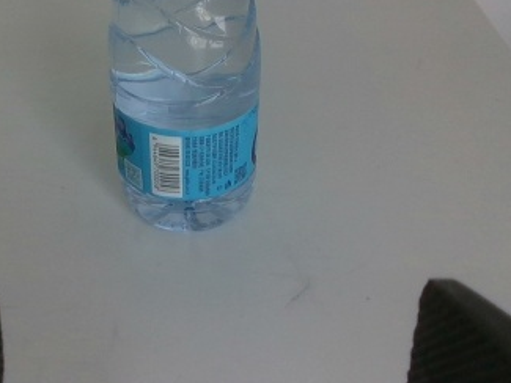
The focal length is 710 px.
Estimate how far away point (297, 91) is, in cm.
43.1
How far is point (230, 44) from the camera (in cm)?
27.6
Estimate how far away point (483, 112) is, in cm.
40.8
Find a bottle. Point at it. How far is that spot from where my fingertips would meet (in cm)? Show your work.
Where the fingertips would meet: pixel (204, 332), depth ≈ 11.9 cm
Bottle: pixel (183, 30), depth ≈ 26.8 cm
Forward = object depth − fingertip depth = 26.8 − 11.9 = 14.9 cm
Right of the fingertips ≈ 0.1 cm
Down from the fingertips ≈ -7.4 cm
Straight-line distance = √(forward² + right² + down²) = √(14.9² + 0.1² + (-7.4)²) = 16.6 cm
